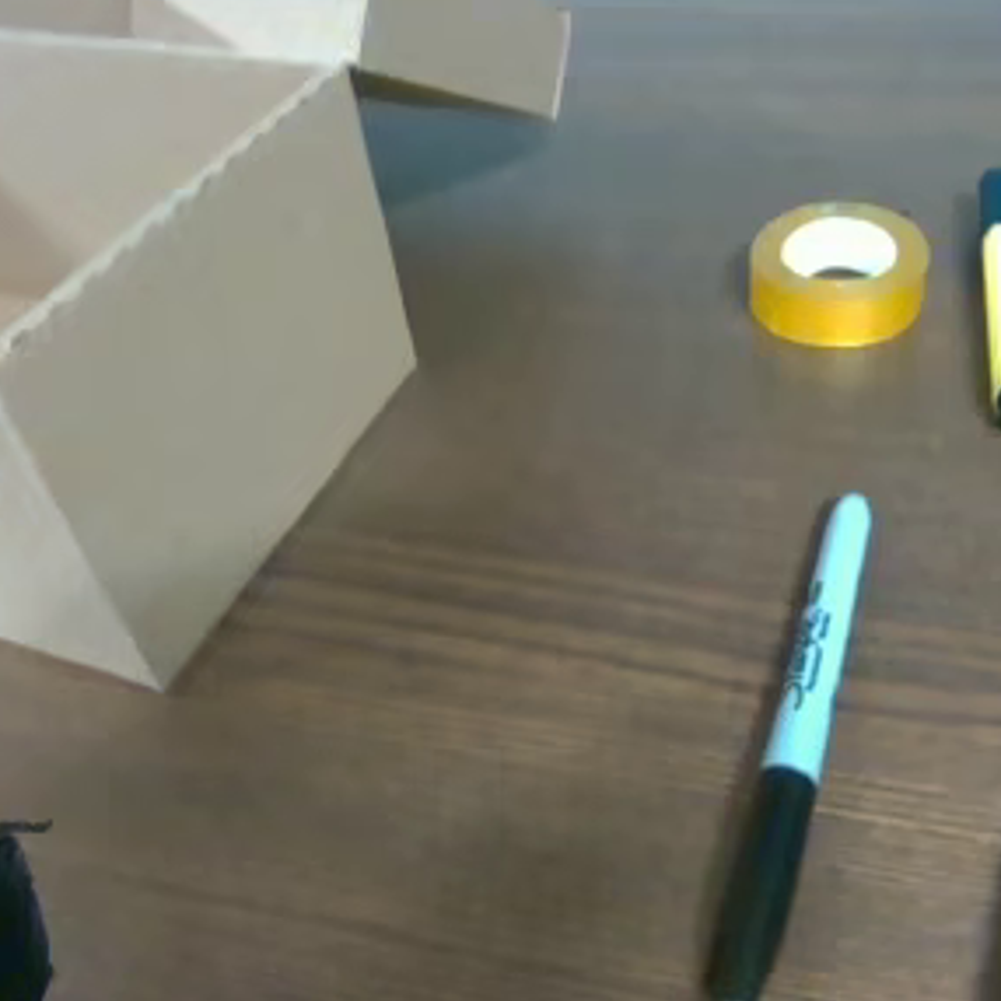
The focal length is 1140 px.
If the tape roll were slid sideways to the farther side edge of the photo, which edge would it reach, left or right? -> Left
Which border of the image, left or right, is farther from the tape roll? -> Left
